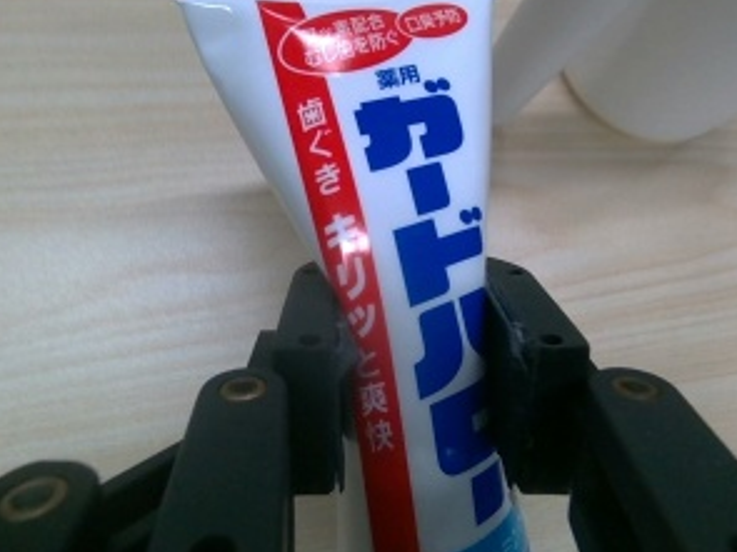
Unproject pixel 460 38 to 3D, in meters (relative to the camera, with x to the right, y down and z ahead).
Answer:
(0.014, -0.037, 0.085)

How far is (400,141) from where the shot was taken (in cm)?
8.3

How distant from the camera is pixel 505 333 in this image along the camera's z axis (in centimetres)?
8.5

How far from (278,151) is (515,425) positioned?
55 millimetres

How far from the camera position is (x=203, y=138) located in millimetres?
160

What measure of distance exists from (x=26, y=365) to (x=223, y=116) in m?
0.09

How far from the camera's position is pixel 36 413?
13.9 cm

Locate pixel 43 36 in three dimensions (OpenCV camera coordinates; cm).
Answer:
(-9.6, -7.1, 15.6)

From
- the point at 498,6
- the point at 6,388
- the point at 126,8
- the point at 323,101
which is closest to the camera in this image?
the point at 323,101

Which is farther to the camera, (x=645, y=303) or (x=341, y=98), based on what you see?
(x=645, y=303)

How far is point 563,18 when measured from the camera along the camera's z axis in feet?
0.44

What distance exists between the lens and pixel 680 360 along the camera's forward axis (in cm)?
18.0

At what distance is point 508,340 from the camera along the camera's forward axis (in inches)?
3.28

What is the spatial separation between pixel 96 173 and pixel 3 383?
6.1 centimetres

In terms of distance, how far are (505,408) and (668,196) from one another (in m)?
0.14

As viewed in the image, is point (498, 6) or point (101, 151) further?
point (498, 6)

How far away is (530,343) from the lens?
0.08 metres

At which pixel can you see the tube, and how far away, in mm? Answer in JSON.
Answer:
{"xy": [415, 193], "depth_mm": 85}
